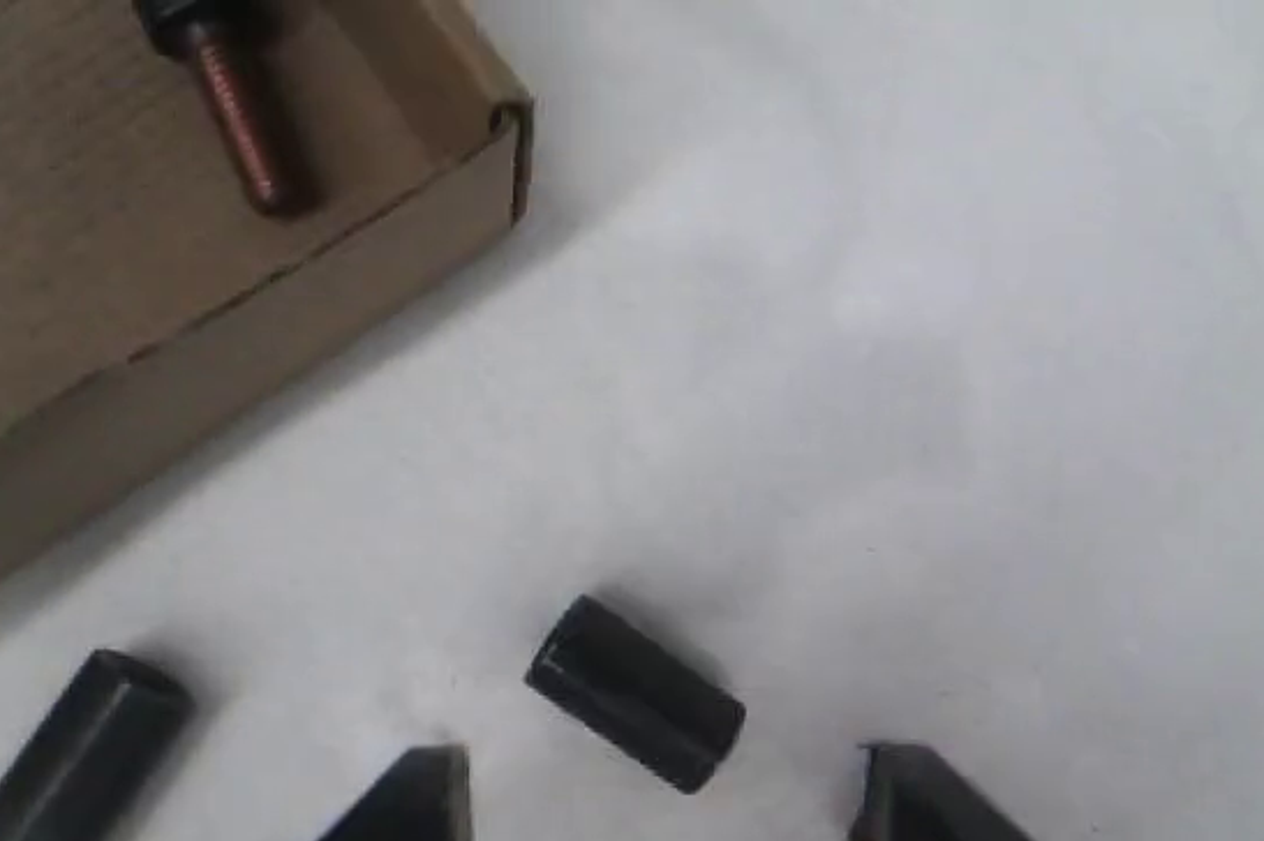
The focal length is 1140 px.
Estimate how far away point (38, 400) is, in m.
0.186
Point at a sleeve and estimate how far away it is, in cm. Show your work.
Pixel: (634, 694)
Edge pixels: (549, 633), (724, 757)
Apparent size = √((724 − 549)² + (757 − 633)²) = 214 px
Physical size ≈ 3.4 cm
Distance from the camera = focal length × physical size ÷ apparent size = 1140 × 3.4 ÷ 214 = 18.1 cm
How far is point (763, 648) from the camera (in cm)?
20.2
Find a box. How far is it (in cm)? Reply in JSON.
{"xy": [199, 382], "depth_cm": 15.6}
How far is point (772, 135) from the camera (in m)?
0.207
